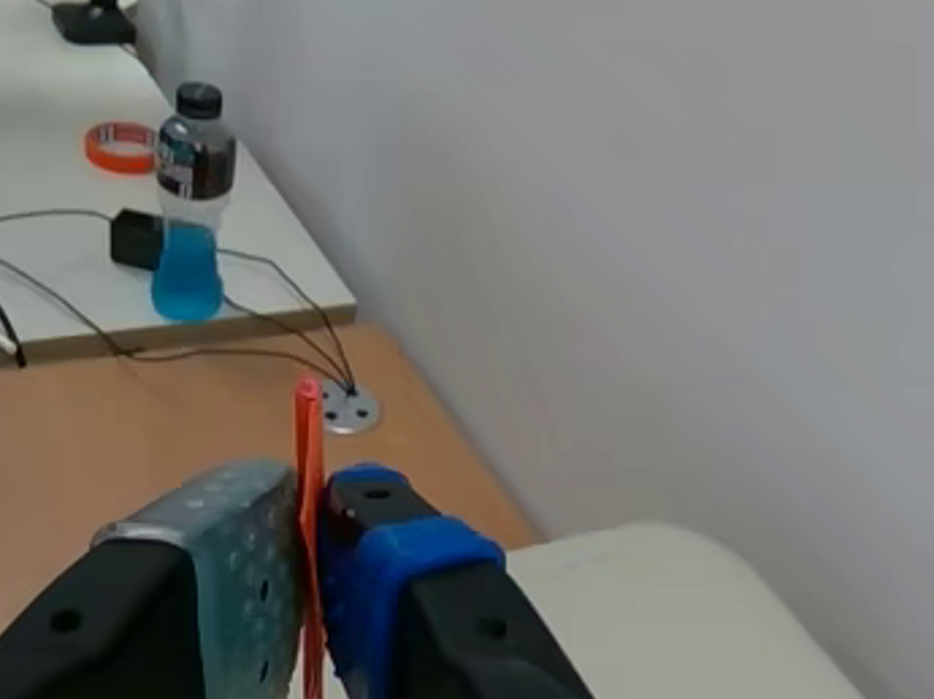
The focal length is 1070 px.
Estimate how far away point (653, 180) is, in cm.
73.2
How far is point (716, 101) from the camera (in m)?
0.669
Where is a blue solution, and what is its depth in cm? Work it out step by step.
Pixel: (185, 285)
Edges: (186, 226), (186, 321)
Size in the image = 321 - 226 = 95 px
True size: about 9.2 cm
Depth = focal length * true size / size in the image = 1070 * 9.2 / 95 = 103.6 cm
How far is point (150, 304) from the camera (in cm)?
103.5
